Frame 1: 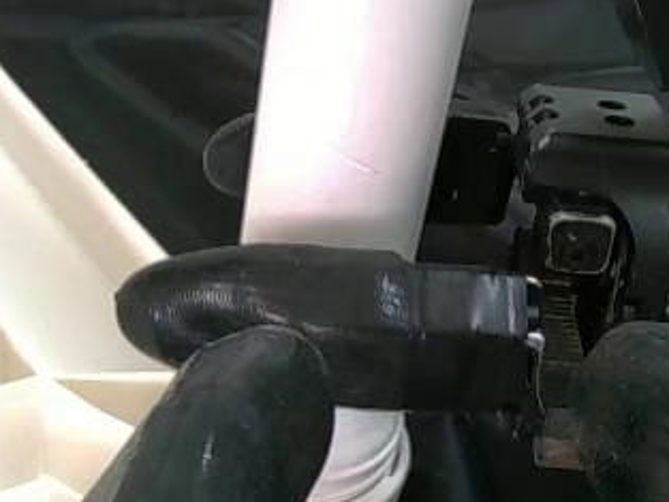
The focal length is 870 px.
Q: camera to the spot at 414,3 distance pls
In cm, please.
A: 14.3
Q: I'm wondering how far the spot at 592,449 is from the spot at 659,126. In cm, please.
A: 9.0
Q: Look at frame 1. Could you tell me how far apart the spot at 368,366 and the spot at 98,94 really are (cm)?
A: 30.0
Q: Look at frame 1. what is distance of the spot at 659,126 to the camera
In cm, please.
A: 16.2
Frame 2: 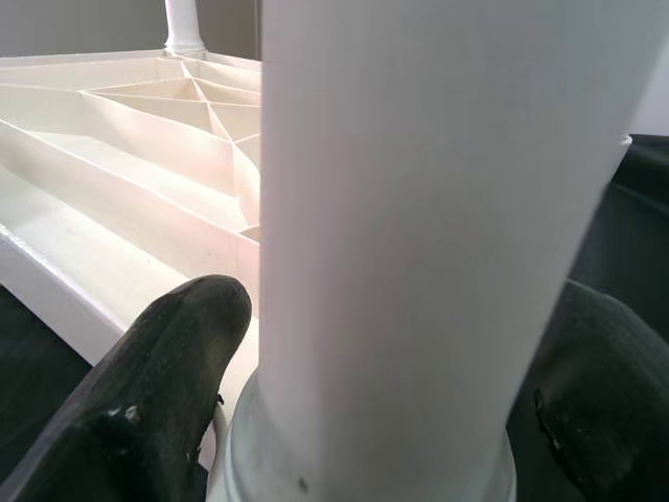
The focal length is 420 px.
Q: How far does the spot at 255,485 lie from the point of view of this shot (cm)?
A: 6.6
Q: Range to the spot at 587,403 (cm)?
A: 6.8
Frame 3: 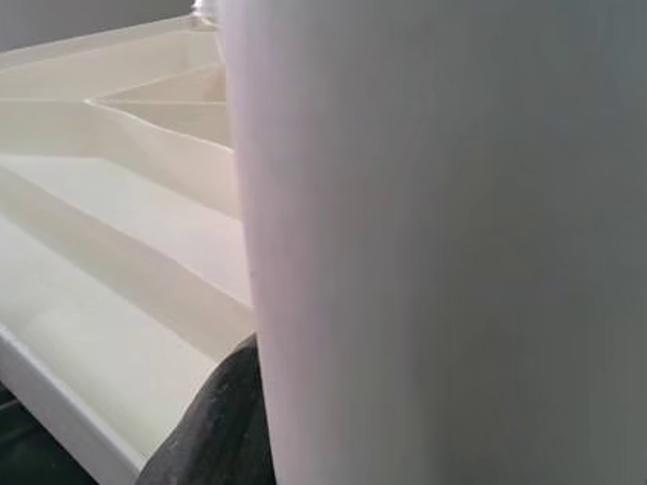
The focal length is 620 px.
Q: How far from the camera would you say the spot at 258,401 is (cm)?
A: 6.5
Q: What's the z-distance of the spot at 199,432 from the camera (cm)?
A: 6.2
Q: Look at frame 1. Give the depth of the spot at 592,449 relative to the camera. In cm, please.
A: 9.1
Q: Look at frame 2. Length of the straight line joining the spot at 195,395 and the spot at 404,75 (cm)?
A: 6.0
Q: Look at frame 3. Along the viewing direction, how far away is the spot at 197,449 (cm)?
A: 6.0
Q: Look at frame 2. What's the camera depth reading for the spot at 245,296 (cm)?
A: 8.1
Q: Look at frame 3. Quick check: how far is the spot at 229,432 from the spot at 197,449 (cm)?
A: 0.3
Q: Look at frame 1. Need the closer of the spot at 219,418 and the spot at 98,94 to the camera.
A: spot at 219,418
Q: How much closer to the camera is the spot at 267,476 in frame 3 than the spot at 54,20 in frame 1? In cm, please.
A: 39.2
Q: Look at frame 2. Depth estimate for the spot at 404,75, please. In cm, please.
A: 6.1
